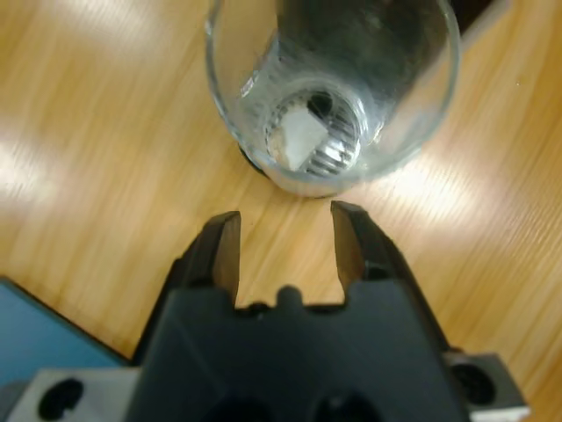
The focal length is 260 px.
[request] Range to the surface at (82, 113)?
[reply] 18.2 centimeters.
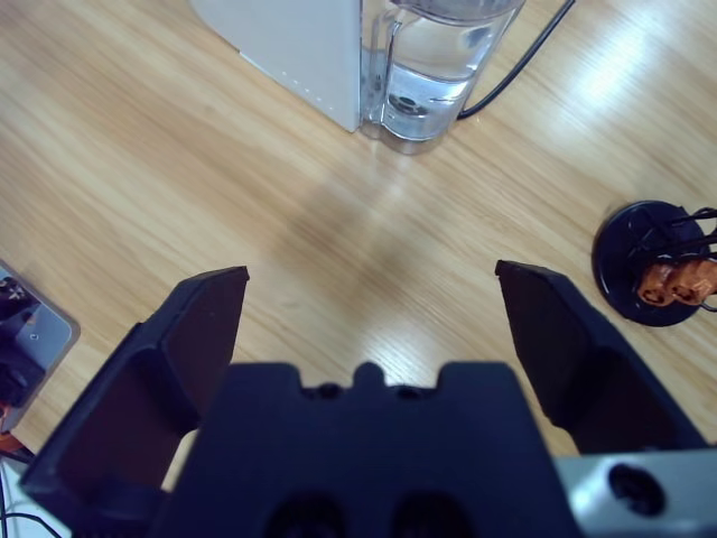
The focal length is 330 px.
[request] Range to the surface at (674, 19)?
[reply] 31.0 centimeters.
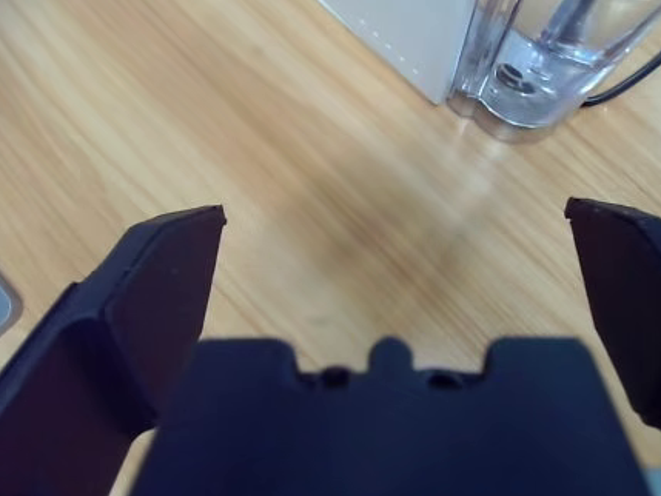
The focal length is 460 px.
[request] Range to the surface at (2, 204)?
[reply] 31.2 centimeters.
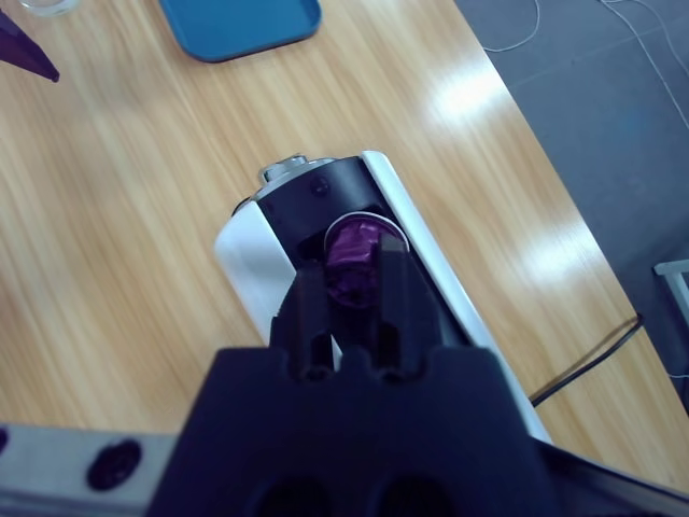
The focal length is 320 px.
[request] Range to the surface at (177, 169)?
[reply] 32.6 centimeters.
